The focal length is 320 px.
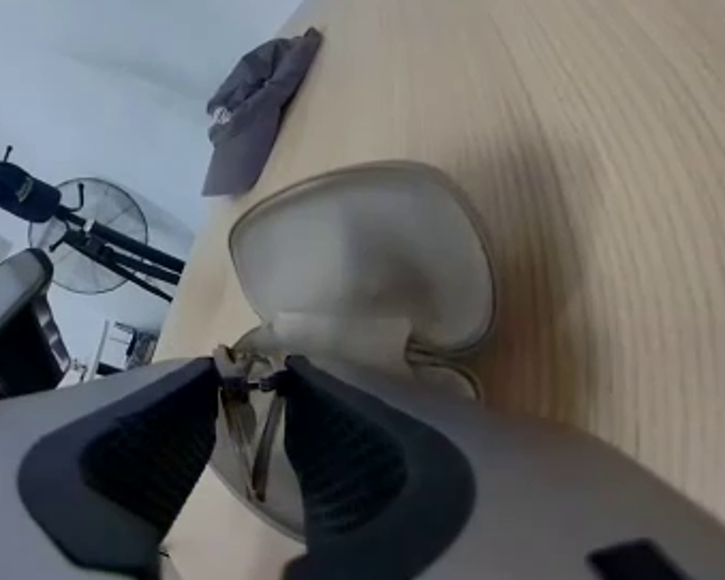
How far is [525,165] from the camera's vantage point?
0.145m

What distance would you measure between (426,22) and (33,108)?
1964mm

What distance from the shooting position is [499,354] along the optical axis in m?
0.133

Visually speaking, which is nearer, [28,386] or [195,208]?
[28,386]

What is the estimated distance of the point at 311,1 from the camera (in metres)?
0.540

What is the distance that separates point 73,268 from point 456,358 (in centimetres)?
252.3

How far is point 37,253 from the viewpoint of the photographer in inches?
5.02

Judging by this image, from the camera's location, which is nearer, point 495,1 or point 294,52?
point 495,1

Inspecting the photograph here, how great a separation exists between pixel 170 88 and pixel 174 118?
0.571ft

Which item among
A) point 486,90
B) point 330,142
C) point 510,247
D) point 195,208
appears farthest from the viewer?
point 195,208

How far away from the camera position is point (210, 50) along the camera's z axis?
743mm

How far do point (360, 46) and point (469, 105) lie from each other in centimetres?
20.7

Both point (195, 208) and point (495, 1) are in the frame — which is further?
point (195, 208)

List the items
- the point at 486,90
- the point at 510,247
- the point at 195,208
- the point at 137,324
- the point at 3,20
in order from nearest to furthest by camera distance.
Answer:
the point at 510,247 → the point at 486,90 → the point at 3,20 → the point at 195,208 → the point at 137,324

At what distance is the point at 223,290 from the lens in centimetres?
36.0

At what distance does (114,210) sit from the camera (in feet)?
5.576

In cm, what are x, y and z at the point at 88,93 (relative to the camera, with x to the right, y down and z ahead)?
(-113.1, -80.7, 86.7)

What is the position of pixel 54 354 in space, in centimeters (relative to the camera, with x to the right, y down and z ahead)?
(-19.7, 5.9, 15.9)

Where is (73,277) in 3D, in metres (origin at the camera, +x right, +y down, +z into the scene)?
(-1.952, 0.031, 1.690)

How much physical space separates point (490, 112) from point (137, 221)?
7.610ft

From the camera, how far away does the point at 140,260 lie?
104.6 centimetres

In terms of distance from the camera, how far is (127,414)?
0.064 m

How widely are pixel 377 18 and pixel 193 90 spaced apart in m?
0.960
